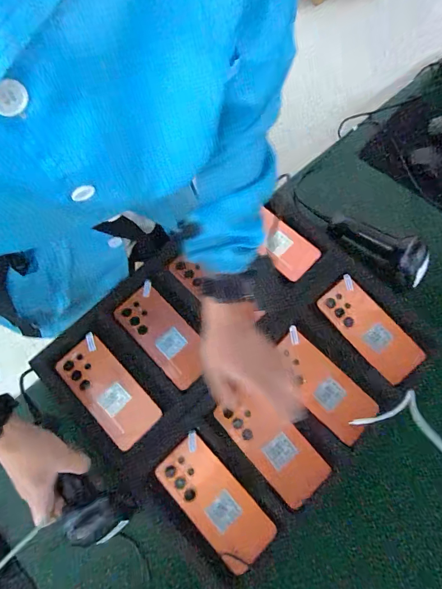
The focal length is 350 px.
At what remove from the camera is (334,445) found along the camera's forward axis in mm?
493

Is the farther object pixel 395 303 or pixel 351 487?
pixel 395 303

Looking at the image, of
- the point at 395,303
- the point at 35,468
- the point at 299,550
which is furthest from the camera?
the point at 395,303

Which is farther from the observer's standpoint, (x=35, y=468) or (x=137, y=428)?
(x=137, y=428)

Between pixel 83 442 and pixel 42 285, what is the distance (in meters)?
0.228

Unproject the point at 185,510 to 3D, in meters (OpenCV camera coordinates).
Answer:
(-0.048, 0.291, 0.469)

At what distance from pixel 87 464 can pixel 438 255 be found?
688 millimetres

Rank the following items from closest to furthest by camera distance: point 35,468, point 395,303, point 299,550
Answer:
point 35,468, point 299,550, point 395,303

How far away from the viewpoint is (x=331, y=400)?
51.8 centimetres

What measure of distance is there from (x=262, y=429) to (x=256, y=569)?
16.8 cm

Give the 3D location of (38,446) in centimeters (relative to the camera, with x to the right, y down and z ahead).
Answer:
(-21.0, 17.5, 40.3)

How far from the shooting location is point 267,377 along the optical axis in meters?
0.451

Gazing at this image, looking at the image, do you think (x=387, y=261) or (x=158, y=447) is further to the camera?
(x=387, y=261)

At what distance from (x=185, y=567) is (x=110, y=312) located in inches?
14.46

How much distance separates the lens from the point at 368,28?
193.3 centimetres

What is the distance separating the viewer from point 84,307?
1.911 feet

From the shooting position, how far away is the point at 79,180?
0.273 m

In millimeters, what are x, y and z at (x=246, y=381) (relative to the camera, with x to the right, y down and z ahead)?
(33, 113, 450)

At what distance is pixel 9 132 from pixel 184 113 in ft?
0.396

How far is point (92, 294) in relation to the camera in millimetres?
559

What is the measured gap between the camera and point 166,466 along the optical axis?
0.487 meters

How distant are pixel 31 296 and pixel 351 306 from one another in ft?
1.559

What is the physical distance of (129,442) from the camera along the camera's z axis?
502 millimetres
